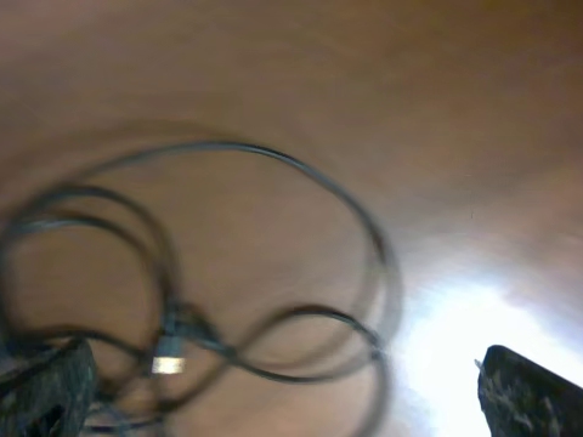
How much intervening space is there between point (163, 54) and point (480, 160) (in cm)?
27.7

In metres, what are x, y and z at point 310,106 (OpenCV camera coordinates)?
(0.015, -0.091, 0.318)

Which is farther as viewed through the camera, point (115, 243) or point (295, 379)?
point (295, 379)

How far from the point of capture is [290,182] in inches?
12.49

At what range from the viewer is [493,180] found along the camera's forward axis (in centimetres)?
34.6

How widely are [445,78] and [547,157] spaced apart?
0.120m

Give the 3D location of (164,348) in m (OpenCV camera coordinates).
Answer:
(-0.099, 0.101, 0.305)

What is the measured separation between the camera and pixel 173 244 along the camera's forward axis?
0.304 meters

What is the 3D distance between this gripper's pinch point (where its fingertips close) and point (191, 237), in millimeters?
226

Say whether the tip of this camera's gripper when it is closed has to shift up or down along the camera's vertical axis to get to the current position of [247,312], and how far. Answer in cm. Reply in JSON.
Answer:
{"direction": "down", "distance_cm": 4.0}

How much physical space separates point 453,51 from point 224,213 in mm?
239

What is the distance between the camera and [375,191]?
1.079 feet

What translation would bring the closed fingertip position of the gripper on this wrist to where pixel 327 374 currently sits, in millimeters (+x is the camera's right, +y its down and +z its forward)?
(30, 95, 232)

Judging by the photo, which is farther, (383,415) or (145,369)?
(383,415)

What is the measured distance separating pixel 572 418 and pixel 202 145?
28.2 centimetres

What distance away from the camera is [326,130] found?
12.63 inches

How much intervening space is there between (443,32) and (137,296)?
333 millimetres

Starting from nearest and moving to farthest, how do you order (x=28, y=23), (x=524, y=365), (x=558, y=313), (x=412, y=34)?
(x=524, y=365)
(x=28, y=23)
(x=412, y=34)
(x=558, y=313)

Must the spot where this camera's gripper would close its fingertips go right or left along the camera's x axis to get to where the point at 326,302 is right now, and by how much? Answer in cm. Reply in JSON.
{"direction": "right", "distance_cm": 2.9}

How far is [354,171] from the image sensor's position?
1.068 feet

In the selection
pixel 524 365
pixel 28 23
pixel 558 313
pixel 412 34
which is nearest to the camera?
pixel 524 365

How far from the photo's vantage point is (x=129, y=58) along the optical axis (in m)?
0.295

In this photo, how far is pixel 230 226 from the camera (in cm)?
31.1

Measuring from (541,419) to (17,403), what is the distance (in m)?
0.095

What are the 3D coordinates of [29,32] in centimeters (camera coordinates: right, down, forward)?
(-19.1, -13.6, 28.4)

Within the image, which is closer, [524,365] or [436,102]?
[524,365]

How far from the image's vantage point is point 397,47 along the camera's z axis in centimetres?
32.9
